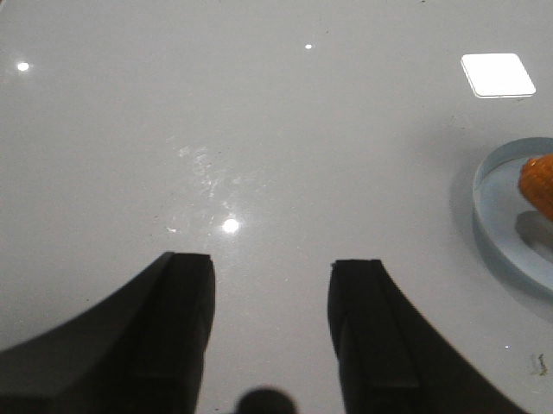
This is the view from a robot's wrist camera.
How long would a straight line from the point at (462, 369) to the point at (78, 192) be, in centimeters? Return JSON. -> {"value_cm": 42.5}
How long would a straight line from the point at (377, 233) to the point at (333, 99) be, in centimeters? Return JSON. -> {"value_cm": 18.5}
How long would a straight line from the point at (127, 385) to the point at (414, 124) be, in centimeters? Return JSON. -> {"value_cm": 46.4}
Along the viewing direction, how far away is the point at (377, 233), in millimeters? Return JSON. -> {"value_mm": 407}
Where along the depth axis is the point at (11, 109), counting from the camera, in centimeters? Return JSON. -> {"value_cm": 49.5}
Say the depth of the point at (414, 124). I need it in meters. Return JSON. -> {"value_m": 0.489}
